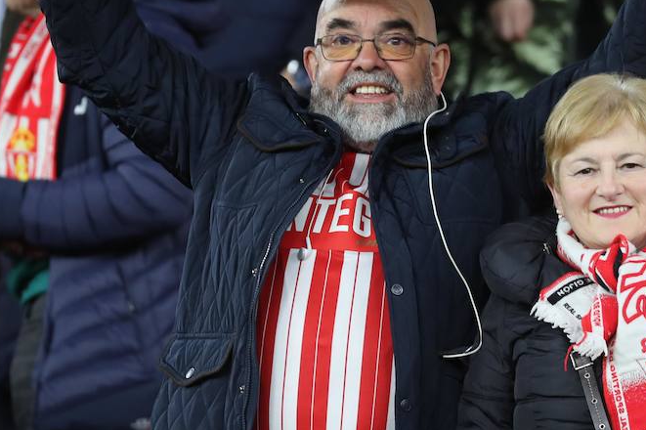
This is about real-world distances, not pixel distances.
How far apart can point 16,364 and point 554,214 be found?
3050 millimetres

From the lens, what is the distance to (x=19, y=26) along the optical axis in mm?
12485

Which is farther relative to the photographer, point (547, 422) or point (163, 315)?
point (163, 315)

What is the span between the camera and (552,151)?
26.8ft

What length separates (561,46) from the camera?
46.7 feet

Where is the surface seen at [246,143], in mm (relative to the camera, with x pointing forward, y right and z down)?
(8835, -155, -146)

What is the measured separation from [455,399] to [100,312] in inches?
107

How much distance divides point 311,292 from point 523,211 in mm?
677

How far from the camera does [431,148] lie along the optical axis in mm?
8742

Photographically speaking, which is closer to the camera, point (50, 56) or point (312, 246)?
point (312, 246)

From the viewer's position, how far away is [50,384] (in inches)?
428

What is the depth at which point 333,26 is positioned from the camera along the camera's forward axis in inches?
359

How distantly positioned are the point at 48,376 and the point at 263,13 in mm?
2446

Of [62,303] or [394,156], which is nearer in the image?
[394,156]

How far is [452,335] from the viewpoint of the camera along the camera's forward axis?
8.44 meters

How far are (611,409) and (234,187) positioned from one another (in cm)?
125

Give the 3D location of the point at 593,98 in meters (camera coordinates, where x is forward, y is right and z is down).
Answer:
(8.11, 0.50, -0.22)

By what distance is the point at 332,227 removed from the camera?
341 inches

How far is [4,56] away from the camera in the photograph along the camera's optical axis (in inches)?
491

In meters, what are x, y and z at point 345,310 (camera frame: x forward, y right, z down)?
(8.46, 0.04, 0.19)

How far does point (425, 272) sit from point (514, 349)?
481 millimetres
